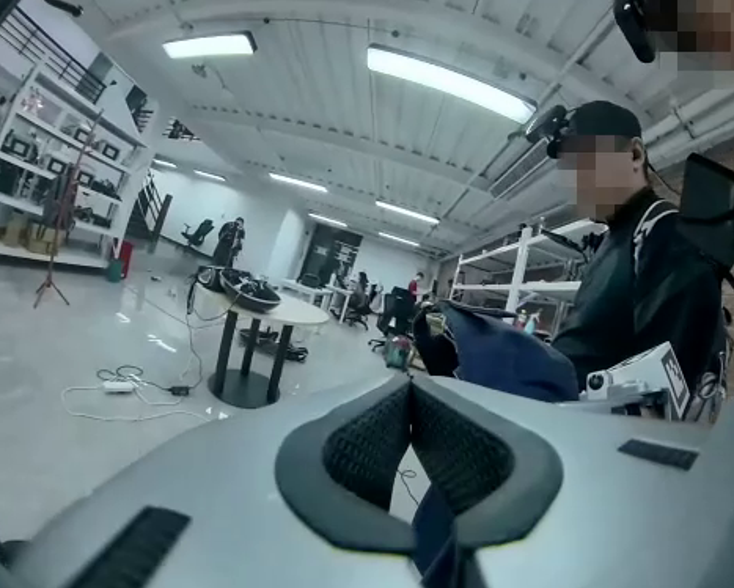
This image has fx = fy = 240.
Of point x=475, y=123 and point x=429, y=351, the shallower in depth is point x=429, y=351.
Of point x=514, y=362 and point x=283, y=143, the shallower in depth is point x=514, y=362.
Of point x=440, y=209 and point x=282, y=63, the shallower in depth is point x=282, y=63.
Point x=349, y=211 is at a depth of 4.7 metres.
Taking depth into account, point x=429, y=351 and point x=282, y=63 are 3.0 metres apart.
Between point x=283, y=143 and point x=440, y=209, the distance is 3.0 metres.
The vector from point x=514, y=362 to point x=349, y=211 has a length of 4.9 metres.
